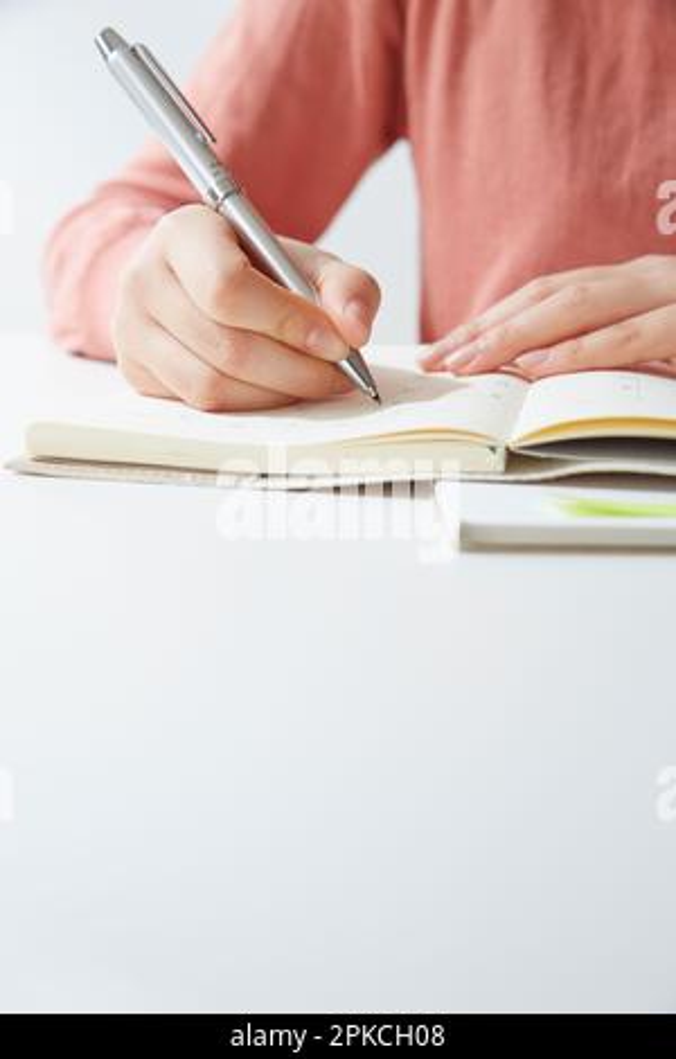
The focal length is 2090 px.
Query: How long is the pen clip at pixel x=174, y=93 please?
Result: 0.036 meters.
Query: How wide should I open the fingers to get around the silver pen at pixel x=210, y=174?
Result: 0.010 meters.
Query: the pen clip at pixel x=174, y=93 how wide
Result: 0.003 meters.
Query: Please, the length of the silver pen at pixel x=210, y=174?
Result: 0.135 meters.
